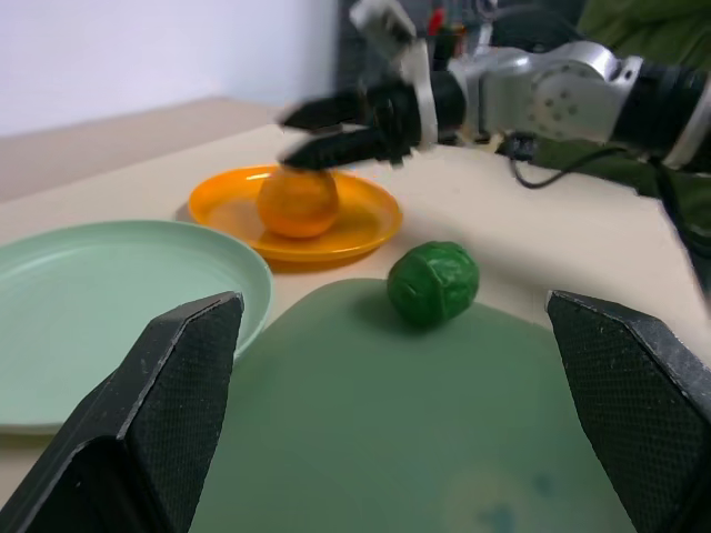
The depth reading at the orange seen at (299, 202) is 36.0cm.
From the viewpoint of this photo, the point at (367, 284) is 33.8cm away.
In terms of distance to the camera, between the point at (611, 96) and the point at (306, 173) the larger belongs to the point at (306, 173).
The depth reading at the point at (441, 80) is 32.3cm.
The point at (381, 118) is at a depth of 31.9cm.
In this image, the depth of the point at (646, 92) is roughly 28.5cm.
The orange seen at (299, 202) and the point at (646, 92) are 25.6cm apart.
